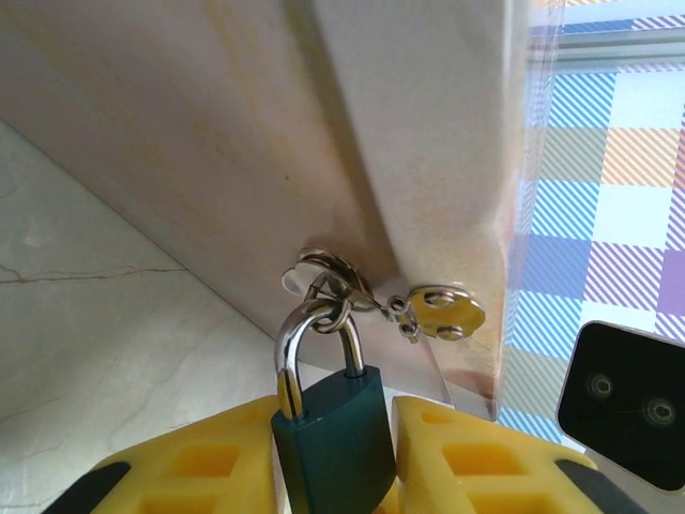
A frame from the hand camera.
The clasp at column 326, row 276 - up or down from the gripper axis in the wrist image? Answer in a sentence. To be aimed dead at the clasp at column 326, row 276, I should move in my camera view up.
Quick check: fingertips to the clasp at column 326, row 276, along the approach axis, how far in centimetres? Answer in a sentence. The clasp at column 326, row 276 lies ahead of the gripper tips, along the gripper axis, by 0.6 cm.
How far is the padlock at column 334, row 423 from the end effector fingertips in centimetres? Answer in a sentence. The padlock at column 334, row 423 sits 1.8 cm from the gripper's fingertips.
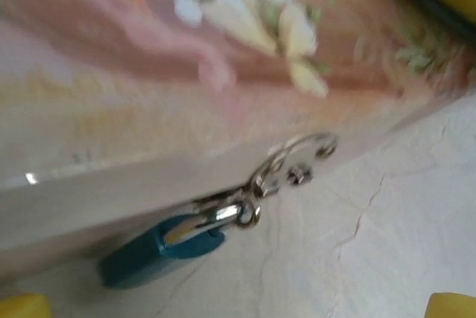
The padlock at column 151, row 249 - up or down from the gripper axis in the wrist image? Answer in a sentence. To be aimed dead at the padlock at column 151, row 249, I should move in my camera view up.
Quick check: fingertips to the padlock at column 151, row 249, along the approach axis, how far in centimetres? Answer in a sentence. The padlock at column 151, row 249 lies ahead of the gripper tips, along the gripper axis, by 1.1 cm.
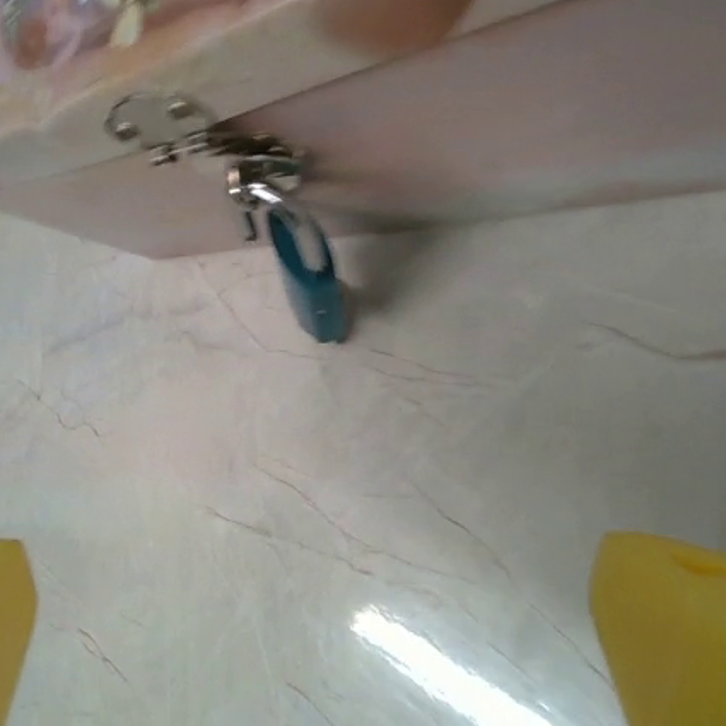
The silvery hasp at column 197, row 137 - up or down from the gripper axis in the wrist image? Answer in a sentence. To be aimed dead at the silvery hasp at column 197, row 137, I should move in my camera view up.
Quick check: fingertips to the padlock at column 311, row 274, along the approach axis, how far in centimetres? Answer in a sentence. The padlock at column 311, row 274 lies ahead of the gripper tips, along the gripper axis, by 6.6 cm.
